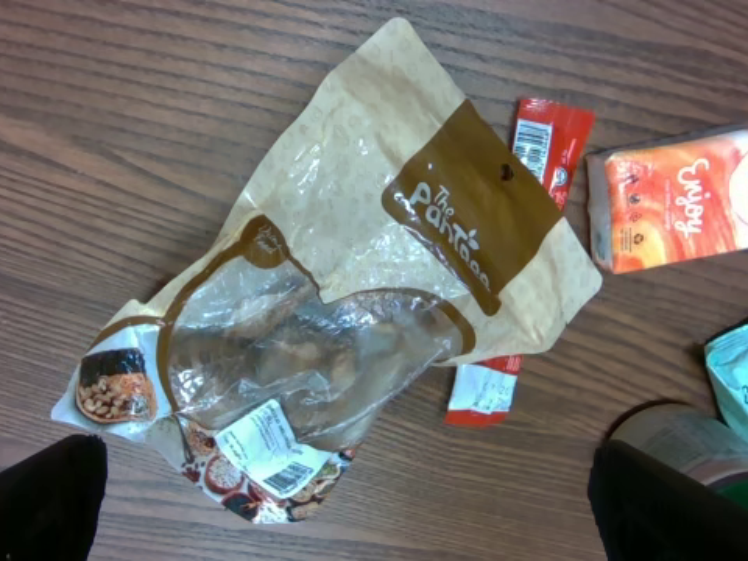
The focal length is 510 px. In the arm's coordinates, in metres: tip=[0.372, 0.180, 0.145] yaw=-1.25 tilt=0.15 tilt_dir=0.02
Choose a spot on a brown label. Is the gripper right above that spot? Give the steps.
Brown label: at (465, 197)
Spot straight below the gripper: (339, 281)
Gap right in the image ≈ 0.051 m
Gap up in the image ≈ 0.035 m
Image right, in the arm's axes = (cos(yaw), sin(yaw)) = (cos(-1.25), sin(-1.25)) = (0.315, -0.949)
Image up, in the arm's axes = (-sin(yaw), cos(yaw)) = (0.949, 0.315)
Move = gap right × image right + gap up × image up = 0.051 × (0.315, -0.949) + 0.035 × (0.949, 0.315) = (0.049, -0.037) m
Target = tip + move = (0.372, 0.180) + (0.049, -0.037) = (0.421, 0.143) m
Distance to move = √(0.049² + (-0.037)²) = 0.061 m
Lined up (within 0.02 m)? 0.061 ≥ 0.02, so no
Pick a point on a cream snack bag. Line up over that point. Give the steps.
Cream snack bag: at (395, 262)
Spot straight below the gripper: (339, 281)
Gap right in the image ≈ 0.022 m
Gap up in the image ≈ 0.010 m
Image right, in the arm's axes = (cos(yaw), sin(yaw)) = (cos(-1.25), sin(-1.25)) = (0.315, -0.949)
Image up, in the arm's axes = (-sin(yaw), cos(yaw)) = (0.949, 0.315)
Move = gap right × image right + gap up × image up = 0.022 × (0.315, -0.949) + 0.010 × (0.949, 0.315) = (0.016, -0.018) m
Target = tip + move = (0.372, 0.180) + (0.016, -0.018) = (0.388, 0.162) m
Distance to move = √(0.016² + (-0.018)²) = 0.024 m
Lined up to begin with (within 0.02 m)? 0.024 ≥ 0.02, so no
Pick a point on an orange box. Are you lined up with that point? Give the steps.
Orange box: at (689, 195)
Spot straight below the gripper: (339, 281)
Gap right in the image ≈ 0.144 m
Gap up in the image ≈ 0.035 m
Image right, in the arm's axes = (cos(yaw), sin(yaw)) = (cos(-1.25), sin(-1.25)) = (0.315, -0.949)
Image up, in the arm's axes = (-sin(yaw), cos(yaw)) = (0.949, 0.315)
Move = gap right × image right + gap up × image up = 0.144 × (0.315, -0.949) + 0.035 × (0.949, 0.315) = (0.079, -0.126) m
Target = tip + move = (0.372, 0.180) + (0.079, -0.126) = (0.451, 0.054) m
Distance to move = √(0.079² + (-0.126)²) = 0.149 m
Lined up (within 0.02 m)? 0.149 ≥ 0.02, so no
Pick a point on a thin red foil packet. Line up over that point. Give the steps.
Thin red foil packet: at (553, 125)
Spot straight below the gripper: (339, 281)
Gap right in the image ≈ 0.094 m
Gap up in the image ≈ 0.063 m
Image right, in the arm's axes = (cos(yaw), sin(yaw)) = (cos(-1.25), sin(-1.25)) = (0.315, -0.949)
Image up, in the arm's axes = (-sin(yaw), cos(yaw)) = (0.949, 0.315)
Move = gap right × image right + gap up × image up = 0.094 × (0.315, -0.949) + 0.063 × (0.949, 0.315) = (0.089, -0.069) m
Target = tip + move = (0.372, 0.180) + (0.089, -0.069) = (0.461, 0.111) m
Distance to move = √(0.089² + (-0.069)²) = 0.113 m
Lined up to begin with (within 0.02 m)? 0.113 ≥ 0.02, so no
